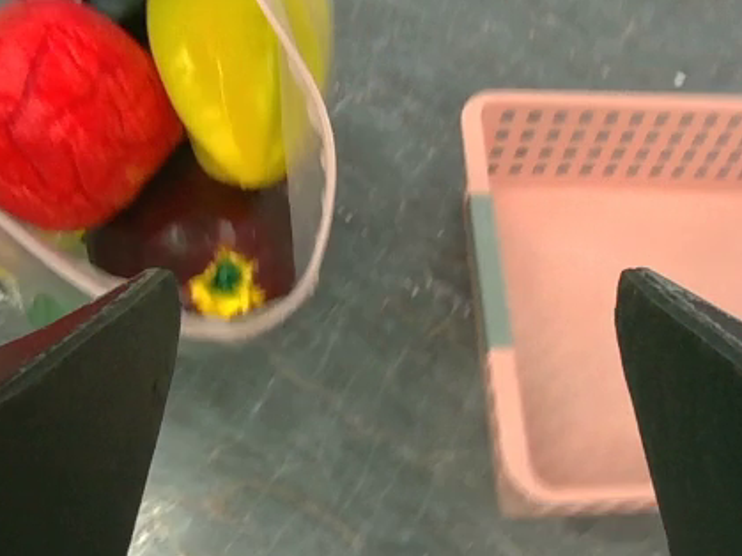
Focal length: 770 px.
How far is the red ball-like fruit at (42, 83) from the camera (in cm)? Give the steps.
True span ≈ 6.6 cm
Opposite edges: (4, 6), (109, 217)
Span in pixels = √((109 − 4)² + (217 − 6)²) = 236 px
Distance from the camera = focal length × true span / span in pixels = 770 × 6.6 / 236 = 21.5 cm
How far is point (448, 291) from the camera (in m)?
0.437
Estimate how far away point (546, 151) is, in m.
0.447
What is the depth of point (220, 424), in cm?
38.3
